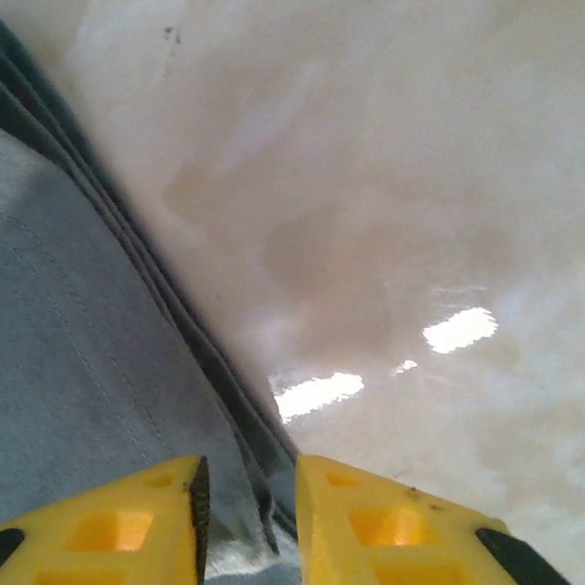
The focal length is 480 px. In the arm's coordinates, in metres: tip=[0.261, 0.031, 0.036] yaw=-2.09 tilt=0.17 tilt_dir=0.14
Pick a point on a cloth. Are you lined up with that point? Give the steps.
Cloth: at (38, 365)
Spot straight below the gripper: (262, 404)
Offset right in the image ≈ -0.055 m
Offset up in the image ≈ 0.010 m
Image right, in the arm's axes = (cos(yaw), sin(yaw)) = (cos(-2.09), sin(-2.09)) = (-0.496, -0.868)
Image up, in the arm's axes = (-sin(yaw), cos(yaw)) = (0.868, -0.496)
Move = offset right × image right + offset up × image up = -0.055 × (-0.496, -0.868) + 0.010 × (0.868, -0.496) = (0.036, 0.043) m
New position = tip + move = (0.261, 0.031) + (0.036, 0.043) = (0.297, 0.074) m
Distance to move = √(0.036² + 0.043²) = 0.056 m
Lined up (within 0.02 m)? 0.056 ≥ 0.02, so no
